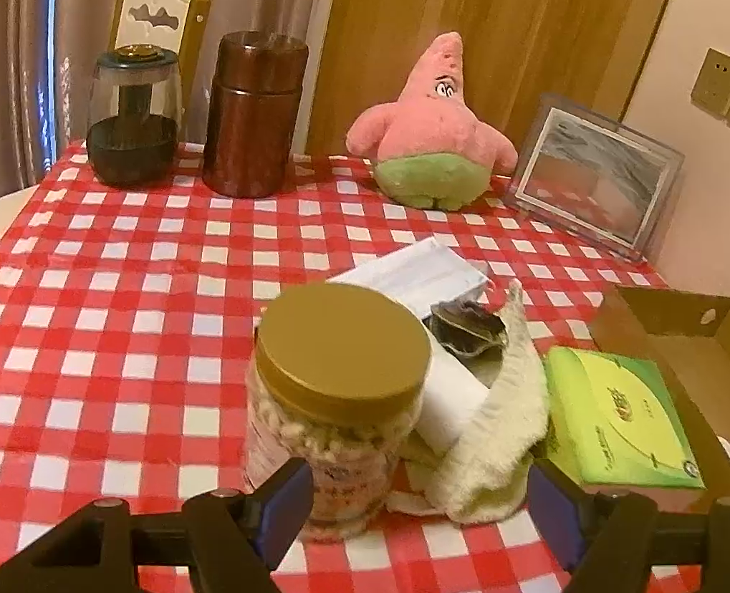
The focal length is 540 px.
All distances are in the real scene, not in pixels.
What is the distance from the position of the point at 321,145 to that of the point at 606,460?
63.2 centimetres

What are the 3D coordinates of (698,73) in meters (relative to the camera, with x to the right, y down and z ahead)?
(0.473, -0.341, 0.625)

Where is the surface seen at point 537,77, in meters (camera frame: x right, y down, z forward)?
(0.259, -0.346, 0.756)

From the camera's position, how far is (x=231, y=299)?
1.635 ft

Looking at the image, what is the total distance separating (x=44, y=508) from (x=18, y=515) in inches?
0.83

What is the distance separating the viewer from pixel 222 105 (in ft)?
1.969

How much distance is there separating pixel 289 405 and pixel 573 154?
605 mm

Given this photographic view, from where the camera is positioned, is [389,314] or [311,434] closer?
[311,434]

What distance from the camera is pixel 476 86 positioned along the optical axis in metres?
0.756

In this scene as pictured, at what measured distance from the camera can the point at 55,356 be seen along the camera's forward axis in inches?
15.62

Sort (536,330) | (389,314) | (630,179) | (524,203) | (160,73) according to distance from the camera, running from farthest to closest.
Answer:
(524,203) > (630,179) > (160,73) > (536,330) > (389,314)

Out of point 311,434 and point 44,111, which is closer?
point 311,434

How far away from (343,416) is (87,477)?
0.205 m

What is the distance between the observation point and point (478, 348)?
38.0cm

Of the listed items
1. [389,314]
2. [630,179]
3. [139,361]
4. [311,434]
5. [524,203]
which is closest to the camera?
[311,434]

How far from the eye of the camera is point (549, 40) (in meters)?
0.717

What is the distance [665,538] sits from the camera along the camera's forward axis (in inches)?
2.95

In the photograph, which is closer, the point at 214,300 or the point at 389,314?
the point at 389,314

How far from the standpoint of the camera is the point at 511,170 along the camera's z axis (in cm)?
73.9

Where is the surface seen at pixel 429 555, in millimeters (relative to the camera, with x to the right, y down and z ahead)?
(40, 169, 320)

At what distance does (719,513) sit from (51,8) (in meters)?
1.809

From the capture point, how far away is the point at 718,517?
7.2 centimetres

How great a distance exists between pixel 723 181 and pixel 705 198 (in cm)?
4.1
